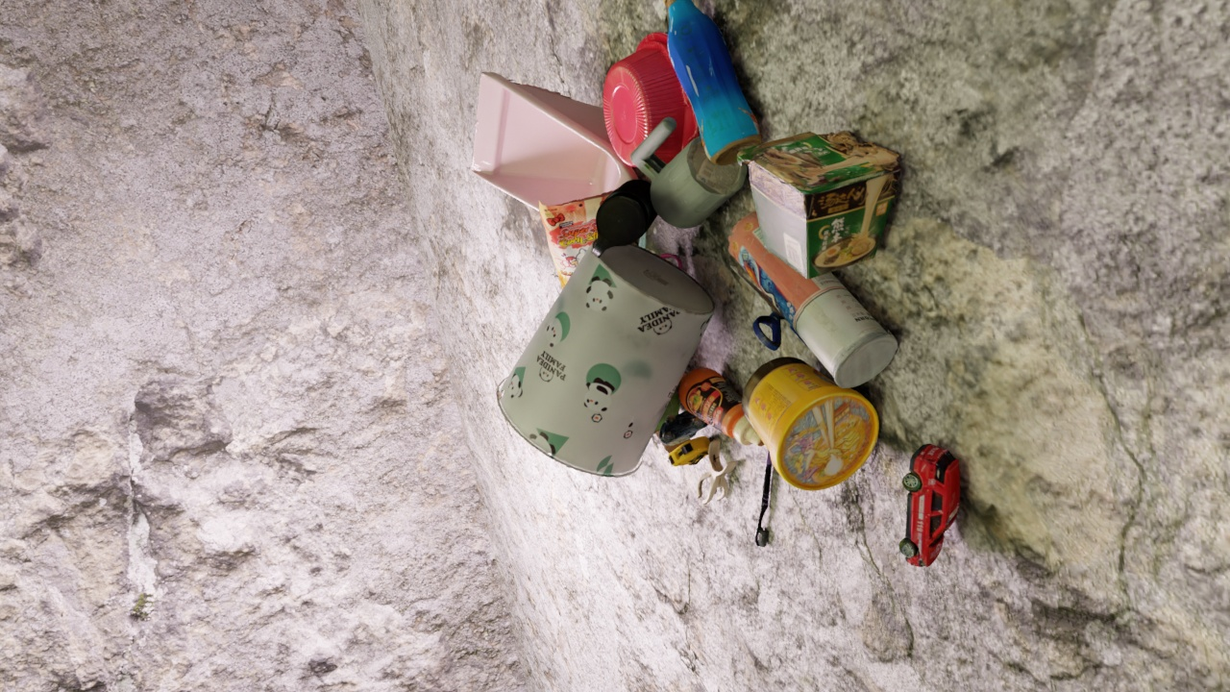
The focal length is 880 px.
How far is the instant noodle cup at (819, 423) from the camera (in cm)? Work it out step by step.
Opposite edges: (743, 390), (866, 460)
True size across the view ≈ 15.3 cm
Size in the image = √((866 - 743)² + (460 - 390)²) = 142 px
Depth = focal length × true size / size in the image = 880 × 15.3 / 142 = 94.8 cm
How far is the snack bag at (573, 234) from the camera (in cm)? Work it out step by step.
Opposite edges: (565, 203), (564, 286)
True size across the view ≈ 12.6 cm
Size in the image = √((565 - 564)² + (286 - 203)²) = 83 px
Depth = focal length × true size / size in the image = 880 × 12.6 / 83 = 133.6 cm
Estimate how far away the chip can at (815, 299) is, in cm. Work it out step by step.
Opposite edges: (732, 228), (879, 373)
True size across the view ≈ 21.6 cm
Size in the image = √((879 - 732)² + (373 - 228)²) = 206 px
Depth = focal length × true size / size in the image = 880 × 21.6 / 206 = 92.3 cm
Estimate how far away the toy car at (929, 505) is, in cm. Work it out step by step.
Opposite edges: (933, 444), (926, 566)
True size across the view ≈ 11.6 cm
Size in the image = √((933 - 926)² + (566 - 444)²) = 122 px
Depth = focal length × true size / size in the image = 880 × 11.6 / 122 = 83.7 cm
